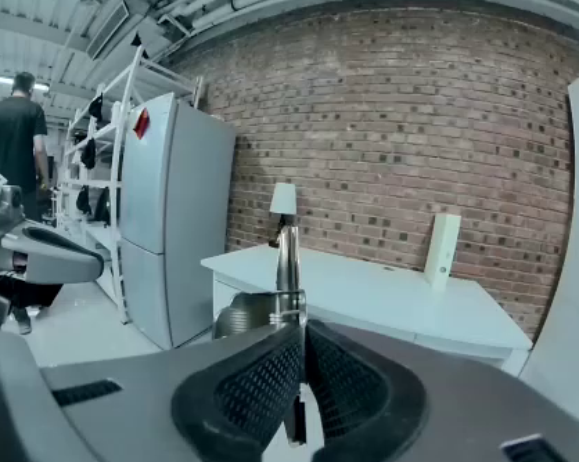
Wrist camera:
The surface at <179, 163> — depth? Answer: The camera is 1051 mm from the surface at <179, 163>.
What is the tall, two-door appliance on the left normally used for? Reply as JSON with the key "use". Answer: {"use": "keeping food and drinks cold"}
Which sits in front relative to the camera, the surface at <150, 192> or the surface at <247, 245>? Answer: The surface at <150, 192>.
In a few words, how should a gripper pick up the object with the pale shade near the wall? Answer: Gently, by its base or stem
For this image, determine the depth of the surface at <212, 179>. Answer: Approximately 1285 mm.
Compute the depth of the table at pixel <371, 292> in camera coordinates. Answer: The table at pixel <371, 292> sits about 749 mm away.
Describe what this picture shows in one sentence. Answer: A wide-angle view past a dark gripper shows a white table against a brick wall, with a small lamp and an upright pale box on it, and a fridge, shelving and a person in dark clothes to the left.
